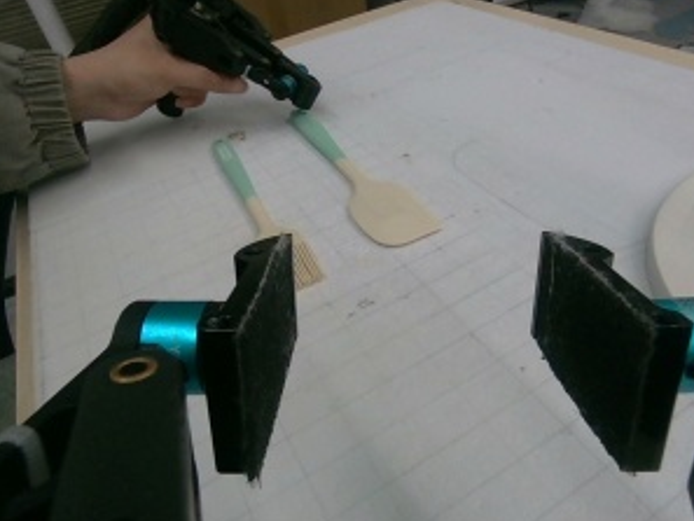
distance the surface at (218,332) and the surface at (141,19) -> It's about 43.2cm.
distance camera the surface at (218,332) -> Maybe 7.2cm.
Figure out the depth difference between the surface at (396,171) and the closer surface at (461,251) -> Depth difference is 7.1cm.
